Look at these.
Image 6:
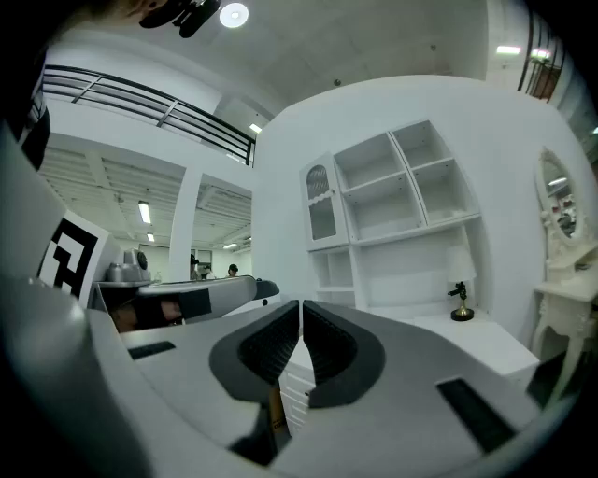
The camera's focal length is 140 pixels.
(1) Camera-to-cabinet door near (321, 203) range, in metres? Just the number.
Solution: 0.891
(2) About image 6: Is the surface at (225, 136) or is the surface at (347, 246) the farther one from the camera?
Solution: surface at (225, 136)
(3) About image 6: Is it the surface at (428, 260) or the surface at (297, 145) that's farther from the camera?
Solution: surface at (297, 145)
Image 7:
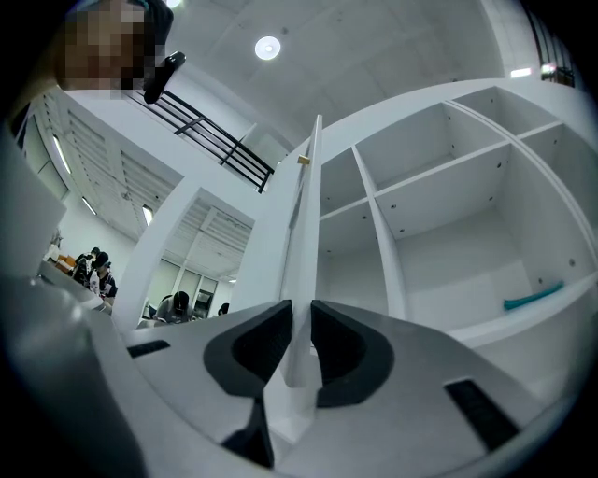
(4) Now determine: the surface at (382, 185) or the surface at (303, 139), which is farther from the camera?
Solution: surface at (303, 139)
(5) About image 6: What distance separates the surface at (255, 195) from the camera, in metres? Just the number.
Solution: 1.990
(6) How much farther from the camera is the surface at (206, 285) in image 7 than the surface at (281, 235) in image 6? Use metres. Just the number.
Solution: 3.989
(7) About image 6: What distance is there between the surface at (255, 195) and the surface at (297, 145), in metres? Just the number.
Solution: 0.923
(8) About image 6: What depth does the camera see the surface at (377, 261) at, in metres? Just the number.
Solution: 0.856
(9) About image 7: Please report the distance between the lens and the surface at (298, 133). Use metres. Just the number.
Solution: 3.508
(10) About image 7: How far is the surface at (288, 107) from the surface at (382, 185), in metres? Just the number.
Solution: 3.900
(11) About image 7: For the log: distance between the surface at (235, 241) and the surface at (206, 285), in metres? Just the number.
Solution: 4.622
